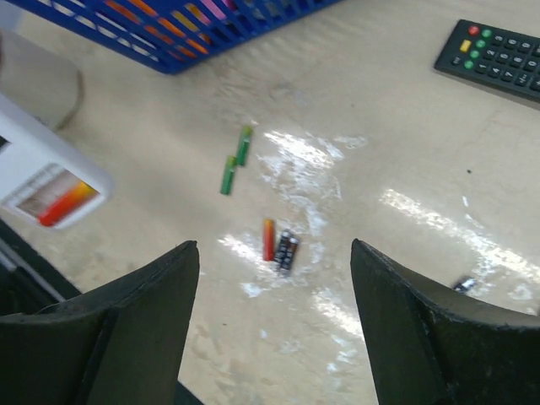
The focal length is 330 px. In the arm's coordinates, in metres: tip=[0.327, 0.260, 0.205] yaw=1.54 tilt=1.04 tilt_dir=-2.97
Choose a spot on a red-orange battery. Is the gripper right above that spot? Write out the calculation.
Red-orange battery: at (268, 229)
Going straight down, the gripper lands at: (337, 248)
Offset right in the image ≈ -0.071 m
Offset up in the image ≈ 0.019 m
Image right, in the arm's axes = (cos(yaw), sin(yaw)) = (cos(1.54), sin(1.54)) = (0.031, 1.000)
Image up, in the arm's axes = (-sin(yaw), cos(yaw)) = (-1.000, 0.031)
Move = offset right × image right + offset up × image up = -0.071 × (0.031, 1.000) + 0.019 × (-1.000, 0.031) = (-0.021, -0.070) m
New position = tip + move = (0.327, 0.260) + (-0.021, -0.070) = (0.306, 0.190) m
Distance to move = √((-0.021)² + (-0.070)²) = 0.073 m
Lined up (within 0.02 m)? 0.073 ≥ 0.02, so no
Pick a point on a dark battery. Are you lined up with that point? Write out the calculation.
Dark battery: at (288, 261)
Going straight down, the gripper lands at: (337, 248)
Offset right in the image ≈ -0.049 m
Offset up in the image ≈ -0.013 m
Image right, in the arm's axes = (cos(yaw), sin(yaw)) = (cos(1.54), sin(1.54)) = (0.031, 1.000)
Image up, in the arm's axes = (-sin(yaw), cos(yaw)) = (-1.000, 0.031)
Move = offset right × image right + offset up × image up = -0.049 × (0.031, 1.000) + (-0.013) × (-1.000, 0.031) = (0.011, -0.049) m
New position = tip + move = (0.327, 0.260) + (0.011, -0.049) = (0.338, 0.211) m
Distance to move = √(0.011² + (-0.049)²) = 0.050 m
Lined up (within 0.02 m)? 0.050 ≥ 0.02, so no
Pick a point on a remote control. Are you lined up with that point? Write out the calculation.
Remote control: at (498, 58)
Going straight down, the gripper lands at: (337, 248)
Offset right in the image ≈ 0.143 m
Offset up in the image ≈ 0.159 m
Image right, in the arm's axes = (cos(yaw), sin(yaw)) = (cos(1.54), sin(1.54)) = (0.031, 1.000)
Image up, in the arm's axes = (-sin(yaw), cos(yaw)) = (-1.000, 0.031)
Move = offset right × image right + offset up × image up = 0.143 × (0.031, 1.000) + 0.159 × (-1.000, 0.031) = (-0.155, 0.148) m
New position = tip + move = (0.327, 0.260) + (-0.155, 0.148) = (0.172, 0.408) m
Distance to move = √((-0.155)² + 0.148²) = 0.214 m
Lined up (within 0.02 m)? 0.214 ≥ 0.02, so no
